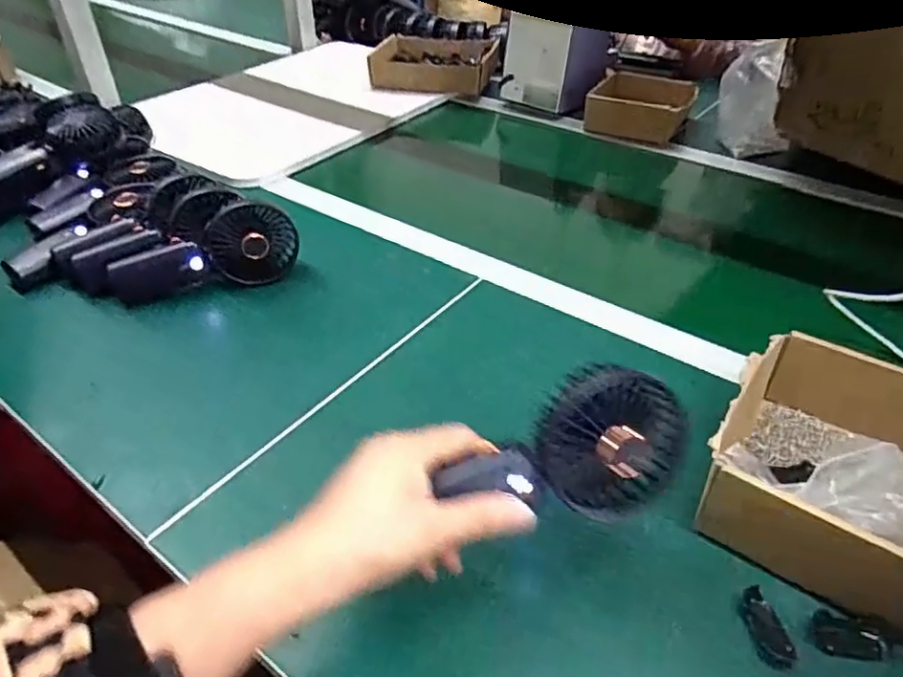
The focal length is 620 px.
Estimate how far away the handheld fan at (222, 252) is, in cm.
66.6
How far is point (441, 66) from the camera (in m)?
1.177
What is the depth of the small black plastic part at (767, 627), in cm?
37.9
